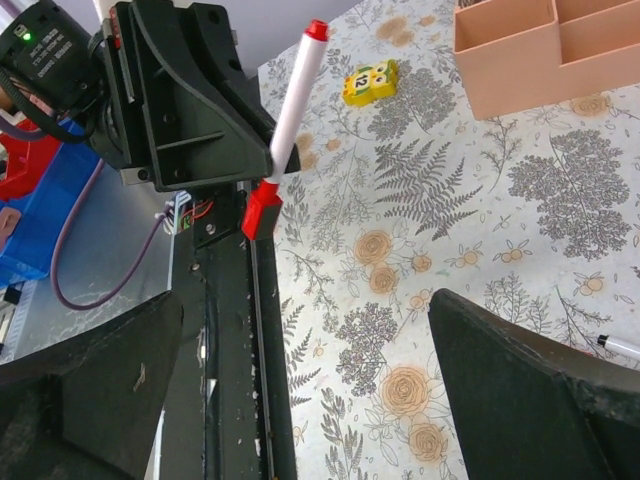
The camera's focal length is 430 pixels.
### Tell me the distance from the viewpoint to the spot at (300, 321).
approx. 43.7 cm

### Taking depth into account, what's the distance between the spot at (422, 265) and the spot at (541, 54)?
approx. 21.1 cm

### When you look at this photo, can you tell me which of the two, the spot at (36, 304) or the spot at (385, 280), is positioned farther away from the camera that took it?
the spot at (36, 304)

### Tell me the distance from the camera to the spot at (422, 265).
approx. 40.2 cm

### At what distance from the camera does the spot at (513, 96) appear?
approx. 42.5 cm

